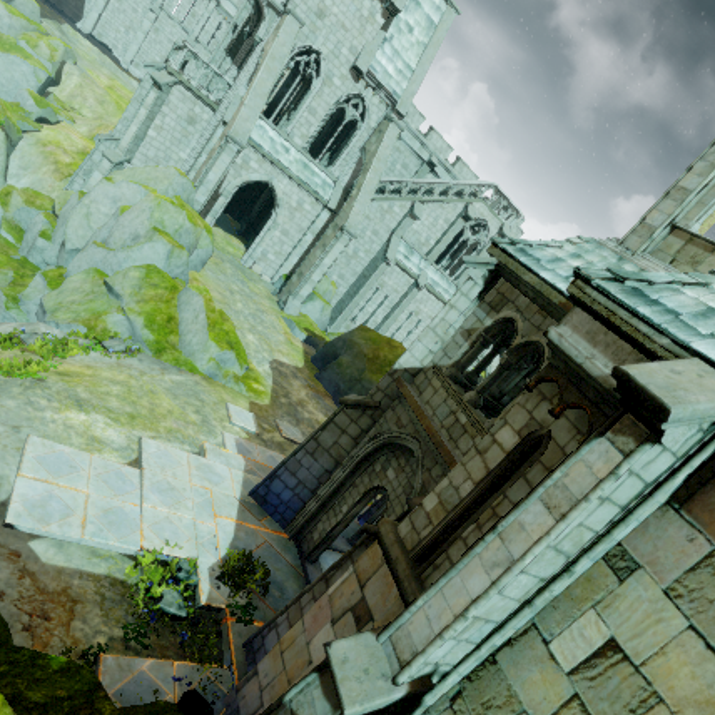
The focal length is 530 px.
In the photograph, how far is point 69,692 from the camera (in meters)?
4.60

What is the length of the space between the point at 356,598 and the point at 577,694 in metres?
3.44

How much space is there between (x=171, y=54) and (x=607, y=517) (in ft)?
110

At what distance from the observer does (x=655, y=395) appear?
14.0ft

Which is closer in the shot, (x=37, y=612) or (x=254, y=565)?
(x=37, y=612)

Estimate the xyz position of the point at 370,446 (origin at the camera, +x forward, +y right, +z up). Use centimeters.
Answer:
(1234, 32, -214)

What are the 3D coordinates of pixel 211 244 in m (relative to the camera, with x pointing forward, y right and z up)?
(26.22, -6.61, 4.98)

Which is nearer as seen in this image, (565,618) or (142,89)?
(565,618)

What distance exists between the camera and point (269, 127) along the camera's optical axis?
31.0m

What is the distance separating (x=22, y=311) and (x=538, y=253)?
20642mm

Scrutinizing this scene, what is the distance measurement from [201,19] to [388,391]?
2350 inches

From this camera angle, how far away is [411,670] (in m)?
5.18

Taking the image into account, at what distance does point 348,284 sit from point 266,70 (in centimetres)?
1394

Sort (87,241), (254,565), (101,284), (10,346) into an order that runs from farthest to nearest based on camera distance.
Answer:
(87,241) > (101,284) > (10,346) > (254,565)

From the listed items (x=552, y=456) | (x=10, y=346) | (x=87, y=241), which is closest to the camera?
(x=552, y=456)

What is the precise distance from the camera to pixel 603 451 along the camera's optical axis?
4.77 m

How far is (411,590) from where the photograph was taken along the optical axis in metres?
6.44

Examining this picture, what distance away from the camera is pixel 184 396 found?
1606 cm

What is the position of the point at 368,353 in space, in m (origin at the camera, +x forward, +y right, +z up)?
(25.98, 0.60, 0.06)

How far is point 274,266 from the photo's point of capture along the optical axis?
34268 mm

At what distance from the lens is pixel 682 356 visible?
5063mm

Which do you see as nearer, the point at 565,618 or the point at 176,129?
the point at 565,618

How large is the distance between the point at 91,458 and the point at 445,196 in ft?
101
